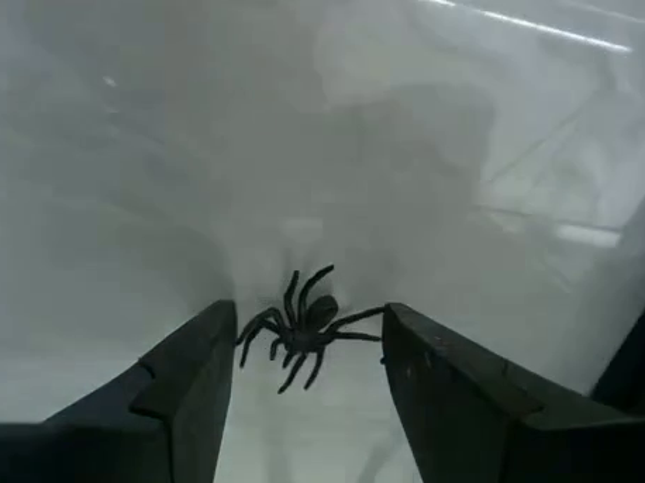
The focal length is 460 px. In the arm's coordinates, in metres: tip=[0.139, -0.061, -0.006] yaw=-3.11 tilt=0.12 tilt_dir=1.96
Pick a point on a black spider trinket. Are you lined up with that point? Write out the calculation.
Black spider trinket: at (306, 335)
Going straight down, the gripper lands at: (319, 325)
Error right in the picture ≈ -0.003 m
Error up in the picture ≈ -0.003 m
Picture right, in the arm's axes = (cos(yaw), sin(yaw)) = (cos(-3.11), sin(-3.11)) = (-1.000, -0.032)
Picture up, in the arm's axes = (-sin(yaw), cos(yaw)) = (0.032, -1.000)
Move = error right * picture right + error up * picture up = -0.003 * (-1.000, -0.032) + (-0.003) * (0.032, -1.000) = (0.003, 0.003) m
Goal = tip + move = (0.139, -0.061) + (0.003, 0.003) = (0.142, -0.058) m
Distance to move = sqrt(0.003^2 + 0.003^2) = 0.004 m
Lined up (within 0.02 m)? 0.004 < 0.02, so yes
